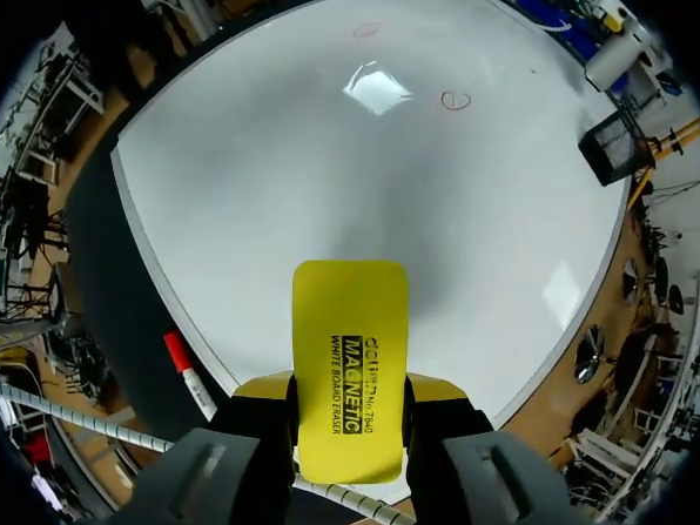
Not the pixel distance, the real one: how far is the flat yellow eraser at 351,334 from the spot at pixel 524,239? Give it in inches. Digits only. 7.6
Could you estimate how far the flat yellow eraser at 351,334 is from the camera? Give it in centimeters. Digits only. 8.9
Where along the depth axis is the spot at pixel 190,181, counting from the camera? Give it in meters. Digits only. 0.195
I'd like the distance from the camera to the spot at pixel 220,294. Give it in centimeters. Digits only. 18.3
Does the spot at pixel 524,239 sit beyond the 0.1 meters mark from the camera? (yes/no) yes
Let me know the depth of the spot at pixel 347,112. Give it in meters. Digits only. 0.200
